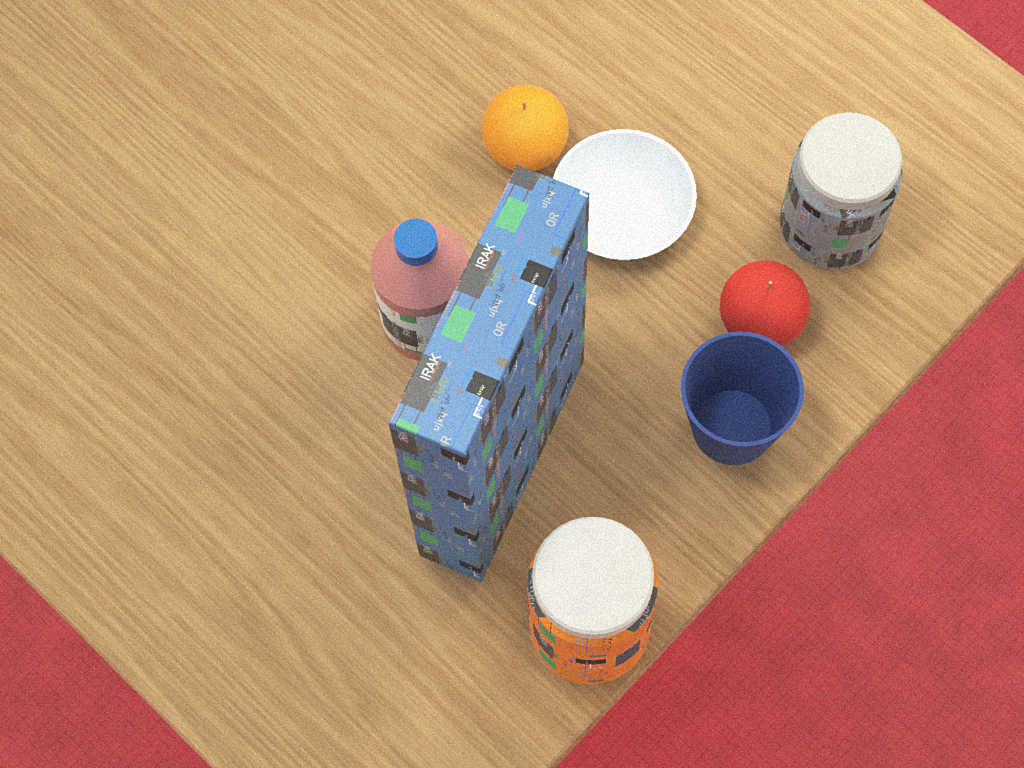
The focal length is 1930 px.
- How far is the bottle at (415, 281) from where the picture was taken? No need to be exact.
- 135 cm
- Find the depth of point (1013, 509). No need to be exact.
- 231 cm
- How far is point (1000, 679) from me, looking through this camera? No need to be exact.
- 223 cm
